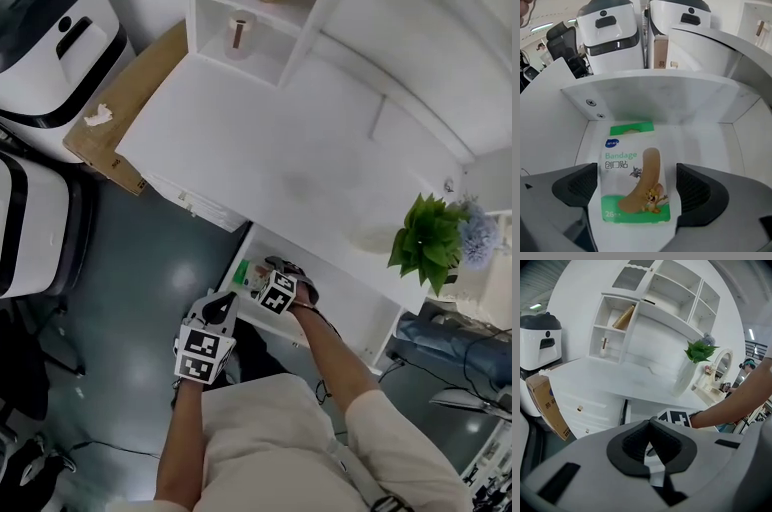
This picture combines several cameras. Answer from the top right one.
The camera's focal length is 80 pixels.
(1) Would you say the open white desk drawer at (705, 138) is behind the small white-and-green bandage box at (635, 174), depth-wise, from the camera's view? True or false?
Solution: True
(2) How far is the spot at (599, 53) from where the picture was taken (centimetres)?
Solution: 54.4cm
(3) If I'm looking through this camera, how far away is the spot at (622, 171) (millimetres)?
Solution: 85mm
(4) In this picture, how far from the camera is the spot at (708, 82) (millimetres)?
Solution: 72mm
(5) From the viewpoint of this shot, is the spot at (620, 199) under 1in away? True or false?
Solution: False
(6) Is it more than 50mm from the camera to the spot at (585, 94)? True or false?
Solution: True
